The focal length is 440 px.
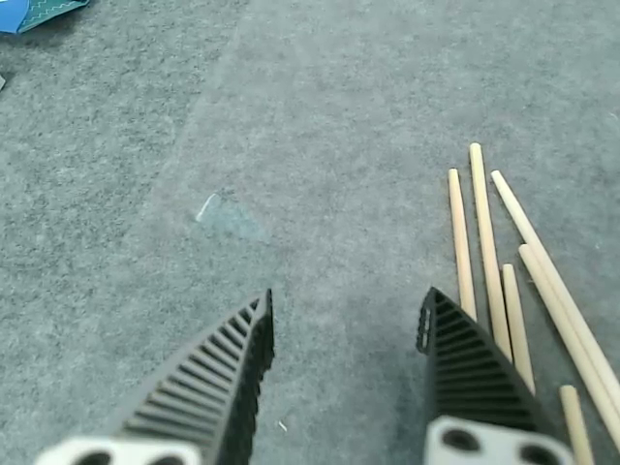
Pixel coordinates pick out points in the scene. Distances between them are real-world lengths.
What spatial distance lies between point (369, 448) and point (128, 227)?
166 mm

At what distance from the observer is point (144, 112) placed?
0.284 metres

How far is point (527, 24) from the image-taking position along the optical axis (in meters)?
0.271

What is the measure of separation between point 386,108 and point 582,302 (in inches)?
5.59

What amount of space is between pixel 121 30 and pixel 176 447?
343 millimetres

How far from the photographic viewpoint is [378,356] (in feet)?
0.618

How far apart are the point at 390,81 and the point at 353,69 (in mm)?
26

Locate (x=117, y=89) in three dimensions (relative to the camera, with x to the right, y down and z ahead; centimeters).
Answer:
(-13.0, -9.8, 29.9)

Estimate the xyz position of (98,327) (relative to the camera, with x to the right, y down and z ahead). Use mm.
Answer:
(-102, 46, 214)

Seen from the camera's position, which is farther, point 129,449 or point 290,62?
point 290,62

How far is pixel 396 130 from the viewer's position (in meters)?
0.246

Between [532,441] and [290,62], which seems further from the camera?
[290,62]

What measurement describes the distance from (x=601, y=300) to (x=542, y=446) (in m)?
0.146

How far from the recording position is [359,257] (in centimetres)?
21.2

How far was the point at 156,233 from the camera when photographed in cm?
23.6

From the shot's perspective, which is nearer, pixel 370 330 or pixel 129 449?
pixel 129 449

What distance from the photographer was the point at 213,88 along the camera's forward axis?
0.286 meters

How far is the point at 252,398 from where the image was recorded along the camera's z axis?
0.102m

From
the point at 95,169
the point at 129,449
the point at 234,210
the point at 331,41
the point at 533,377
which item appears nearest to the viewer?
the point at 129,449

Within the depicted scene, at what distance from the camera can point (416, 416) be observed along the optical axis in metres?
0.175

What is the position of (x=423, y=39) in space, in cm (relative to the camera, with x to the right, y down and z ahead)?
(7.3, -12.3, 27.8)

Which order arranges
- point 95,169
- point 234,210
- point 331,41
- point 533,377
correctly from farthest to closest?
point 331,41 → point 95,169 → point 234,210 → point 533,377

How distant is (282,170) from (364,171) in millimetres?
46
